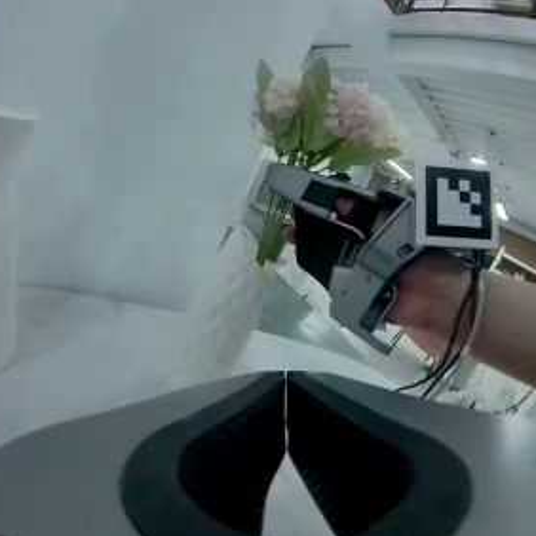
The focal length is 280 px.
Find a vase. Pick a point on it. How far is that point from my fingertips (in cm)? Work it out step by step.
Where the fingertips would meet: pixel (297, 359), depth ≈ 11.0 cm
Vase: pixel (225, 308), depth ≈ 25.6 cm
Ahead = object depth - fingertip depth = 25.6 - 11.0 = 14.6 cm
Right of the fingertips ≈ -5.6 cm
Down from the fingertips ≈ 2.1 cm
Total distance = sqrt(ahead^2 + right^2 + down^2) = sqrt(14.6^2 + (-5.6)^2 + 2.1^2) = 15.8 cm
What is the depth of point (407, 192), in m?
0.203
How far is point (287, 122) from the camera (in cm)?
24.1
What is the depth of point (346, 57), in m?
2.847
